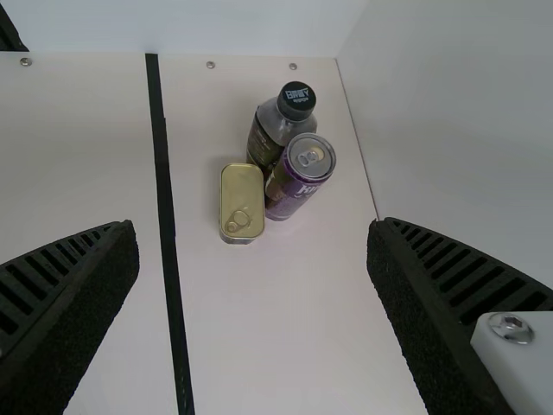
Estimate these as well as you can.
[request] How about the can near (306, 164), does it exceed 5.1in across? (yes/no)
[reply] no
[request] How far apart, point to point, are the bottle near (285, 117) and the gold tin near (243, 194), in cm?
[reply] 11.7cm
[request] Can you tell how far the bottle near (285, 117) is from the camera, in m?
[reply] 0.369m
